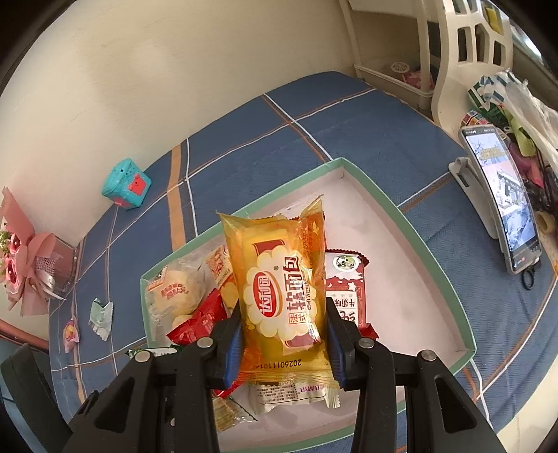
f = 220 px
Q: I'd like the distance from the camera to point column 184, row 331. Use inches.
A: Its depth is about 6.6 inches.
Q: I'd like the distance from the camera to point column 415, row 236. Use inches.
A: Its depth is about 6.2 inches.
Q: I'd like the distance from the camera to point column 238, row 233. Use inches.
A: Its depth is about 4.3 inches.
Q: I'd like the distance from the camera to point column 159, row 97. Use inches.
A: Its depth is about 12.4 inches.
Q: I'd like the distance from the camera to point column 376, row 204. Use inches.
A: Its depth is about 7.8 inches.
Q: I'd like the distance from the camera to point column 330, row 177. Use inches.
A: Its depth is about 9.0 inches.
